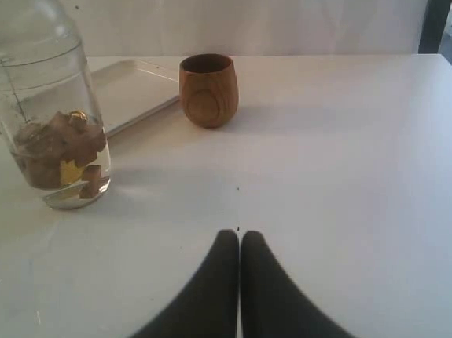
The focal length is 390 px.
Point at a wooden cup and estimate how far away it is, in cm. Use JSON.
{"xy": [207, 78], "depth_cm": 47.1}
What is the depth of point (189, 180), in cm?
42.6
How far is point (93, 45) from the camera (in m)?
0.756
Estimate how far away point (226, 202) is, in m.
0.394
